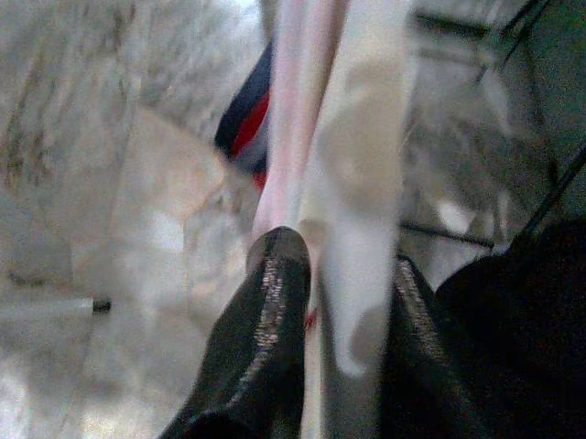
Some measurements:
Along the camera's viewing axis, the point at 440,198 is 86.2 centimeters out.
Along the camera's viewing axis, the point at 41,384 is 64.8 centimeters out.
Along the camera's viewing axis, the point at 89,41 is 100.5 centimeters out.
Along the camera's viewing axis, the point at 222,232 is 79.5 centimeters out.
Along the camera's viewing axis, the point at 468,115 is 96.8 centimeters out.
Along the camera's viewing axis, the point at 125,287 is 73.9 centimeters out.
